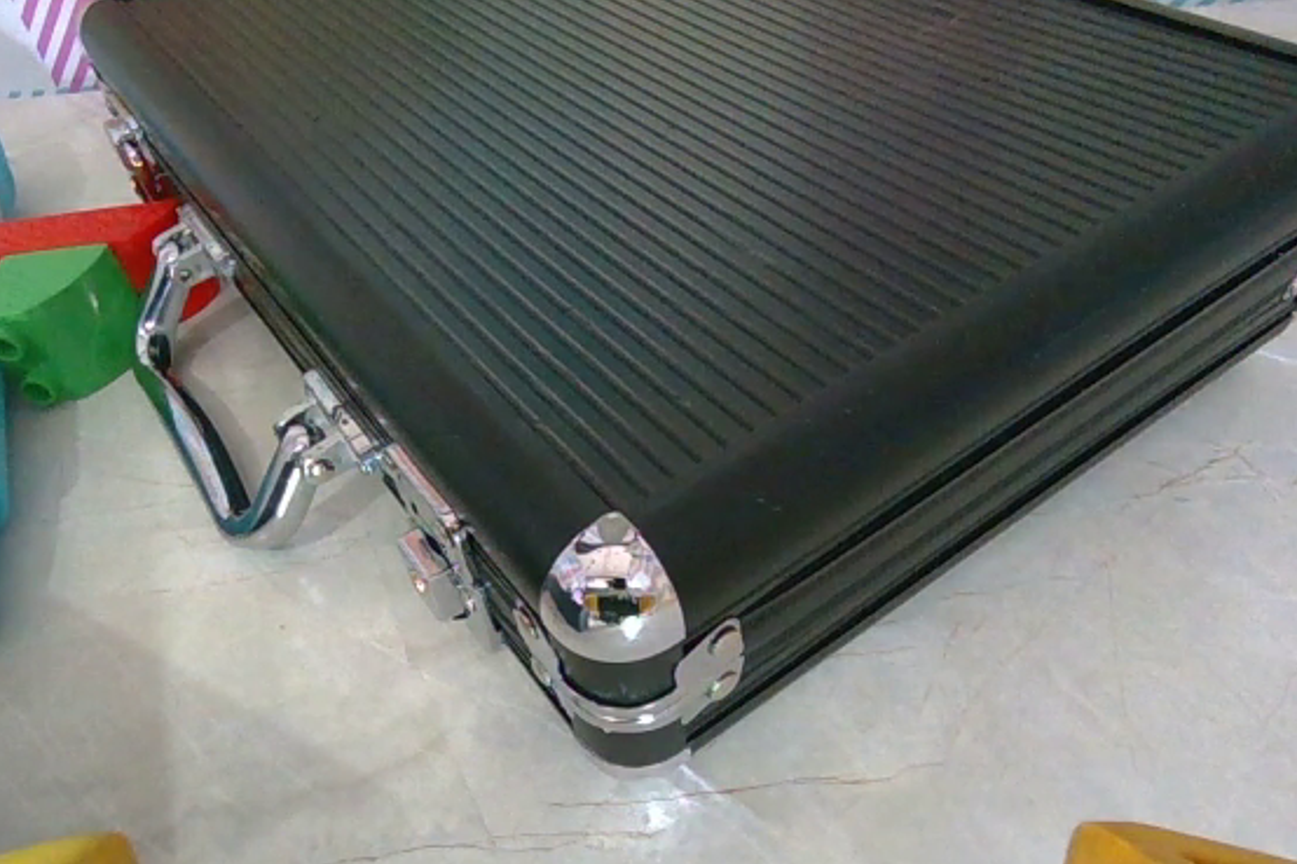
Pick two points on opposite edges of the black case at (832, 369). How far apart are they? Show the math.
Real size ≈ 26.6 cm
Edge pixels: (151, 369), (1220, 369)
Size in pixels = 1220 - 151 = 1069 px
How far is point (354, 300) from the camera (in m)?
0.171
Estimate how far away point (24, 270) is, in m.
0.254
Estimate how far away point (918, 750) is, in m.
0.172
